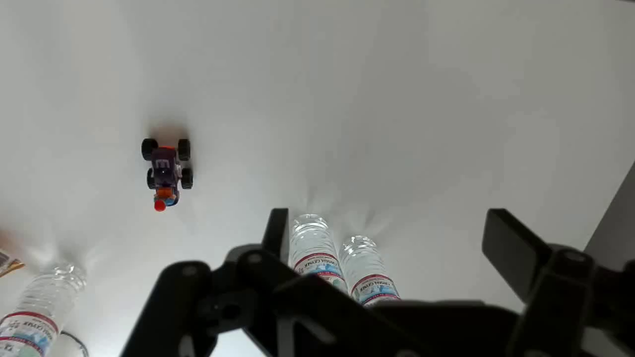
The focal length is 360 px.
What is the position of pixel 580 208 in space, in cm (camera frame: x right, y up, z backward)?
(45.1, -4.9, -63.1)

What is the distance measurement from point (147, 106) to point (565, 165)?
0.622m

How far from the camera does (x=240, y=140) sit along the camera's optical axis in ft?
1.574

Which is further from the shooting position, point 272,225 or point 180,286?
point 272,225

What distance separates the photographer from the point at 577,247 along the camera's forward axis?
26.58 inches

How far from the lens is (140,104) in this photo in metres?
0.439

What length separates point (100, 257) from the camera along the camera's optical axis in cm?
52.8

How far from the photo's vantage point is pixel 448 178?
1.836ft

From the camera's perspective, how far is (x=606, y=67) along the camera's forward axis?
1.678 feet

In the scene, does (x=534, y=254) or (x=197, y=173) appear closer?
(x=534, y=254)

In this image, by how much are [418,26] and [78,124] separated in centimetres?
42.9

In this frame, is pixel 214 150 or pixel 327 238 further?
pixel 327 238

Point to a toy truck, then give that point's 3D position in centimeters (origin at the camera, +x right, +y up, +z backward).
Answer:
(164,166), at (-18.5, 1.7, -43.4)

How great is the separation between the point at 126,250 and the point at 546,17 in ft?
2.140

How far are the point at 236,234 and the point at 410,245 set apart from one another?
28.6cm

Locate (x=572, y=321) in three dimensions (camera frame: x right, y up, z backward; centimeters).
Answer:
(5.6, -3.1, -8.1)

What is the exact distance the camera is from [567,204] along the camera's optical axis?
2.040 ft

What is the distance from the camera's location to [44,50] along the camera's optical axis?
0.397 meters
